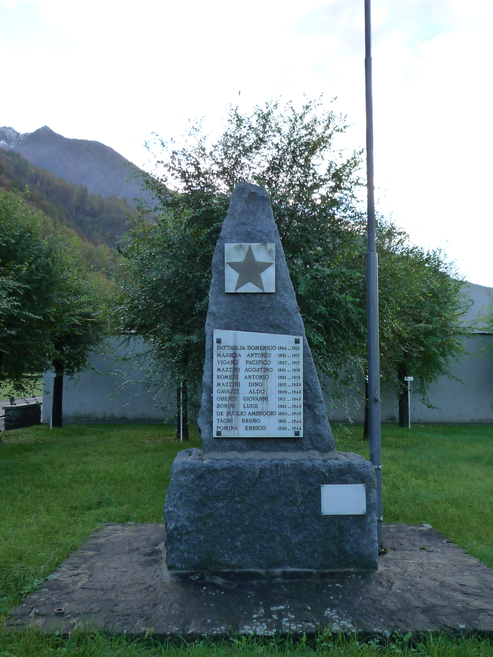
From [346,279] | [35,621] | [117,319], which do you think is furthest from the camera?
[117,319]

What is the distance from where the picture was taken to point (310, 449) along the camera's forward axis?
13.6ft

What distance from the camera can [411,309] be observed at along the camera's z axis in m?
14.4

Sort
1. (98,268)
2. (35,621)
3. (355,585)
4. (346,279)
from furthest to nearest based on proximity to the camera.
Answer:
1. (98,268)
2. (346,279)
3. (355,585)
4. (35,621)

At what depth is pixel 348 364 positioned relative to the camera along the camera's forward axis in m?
9.69

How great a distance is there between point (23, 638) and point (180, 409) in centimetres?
832

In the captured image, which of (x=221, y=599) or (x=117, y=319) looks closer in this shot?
(x=221, y=599)

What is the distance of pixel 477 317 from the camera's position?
2607cm

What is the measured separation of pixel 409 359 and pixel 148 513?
38.0 feet

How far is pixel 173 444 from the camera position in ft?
41.8

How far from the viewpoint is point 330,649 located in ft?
9.35

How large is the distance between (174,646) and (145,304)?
23.6ft

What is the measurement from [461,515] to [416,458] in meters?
4.46

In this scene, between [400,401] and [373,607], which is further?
[400,401]

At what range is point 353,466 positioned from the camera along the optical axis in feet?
12.6

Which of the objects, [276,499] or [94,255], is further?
[94,255]

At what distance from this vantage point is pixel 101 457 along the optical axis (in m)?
10.8

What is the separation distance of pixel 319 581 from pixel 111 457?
25.4ft

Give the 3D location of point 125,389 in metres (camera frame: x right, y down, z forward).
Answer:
(-4.23, 2.13, 18.24)

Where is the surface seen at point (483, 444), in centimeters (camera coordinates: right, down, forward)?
(592, 290, 1281)

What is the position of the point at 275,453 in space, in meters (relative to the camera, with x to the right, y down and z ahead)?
(0.23, 0.98, 4.06)

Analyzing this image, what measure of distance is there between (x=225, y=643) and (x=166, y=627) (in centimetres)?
38

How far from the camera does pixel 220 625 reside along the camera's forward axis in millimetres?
3128
